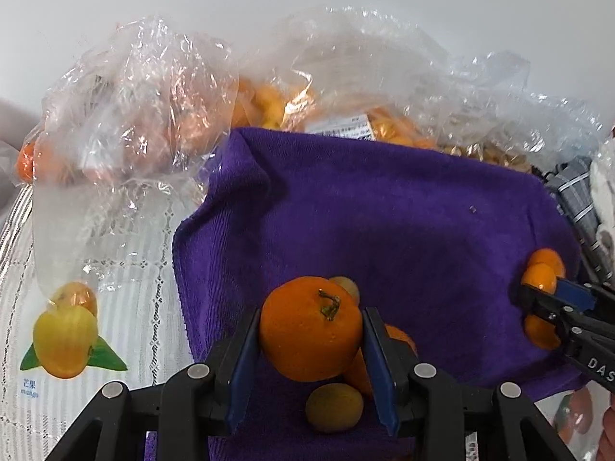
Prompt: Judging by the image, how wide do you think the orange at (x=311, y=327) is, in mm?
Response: ~38 mm

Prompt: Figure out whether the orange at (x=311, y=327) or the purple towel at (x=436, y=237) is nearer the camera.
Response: the orange

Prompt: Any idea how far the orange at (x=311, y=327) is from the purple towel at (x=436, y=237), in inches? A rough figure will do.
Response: ~6 in

